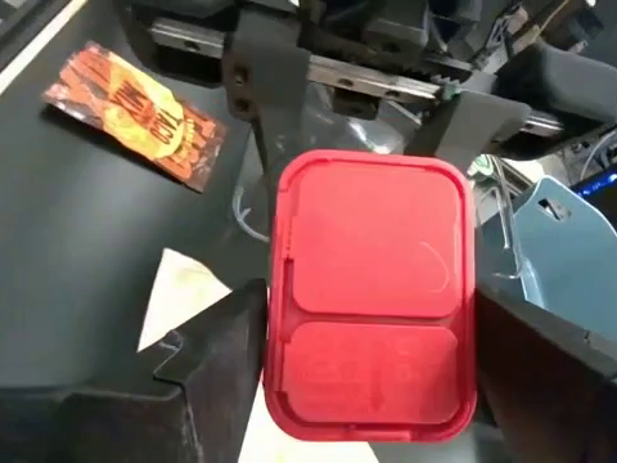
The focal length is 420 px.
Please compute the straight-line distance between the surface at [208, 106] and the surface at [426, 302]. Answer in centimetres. about 34.3 cm
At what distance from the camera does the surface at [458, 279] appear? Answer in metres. about 0.094 m
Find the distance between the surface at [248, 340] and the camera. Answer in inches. about 3.3 in
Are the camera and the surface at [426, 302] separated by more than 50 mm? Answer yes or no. yes
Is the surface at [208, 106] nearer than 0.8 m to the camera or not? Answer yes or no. yes
